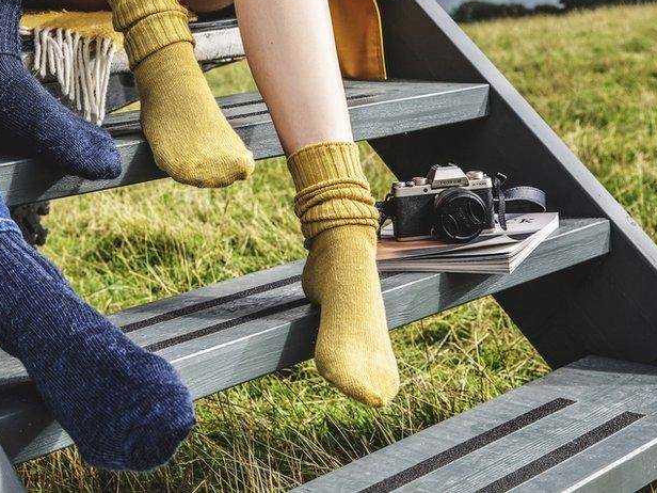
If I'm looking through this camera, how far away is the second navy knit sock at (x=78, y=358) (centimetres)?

Looks like 148.9 cm.

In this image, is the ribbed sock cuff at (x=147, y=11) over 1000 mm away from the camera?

yes

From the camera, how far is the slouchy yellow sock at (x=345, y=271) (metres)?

Estimated at 1.768 m.

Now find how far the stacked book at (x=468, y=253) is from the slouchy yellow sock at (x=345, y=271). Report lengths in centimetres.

About 23.2 cm apart.

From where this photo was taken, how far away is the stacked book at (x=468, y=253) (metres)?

Its depth is about 1.922 m.

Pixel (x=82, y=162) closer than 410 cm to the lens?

yes

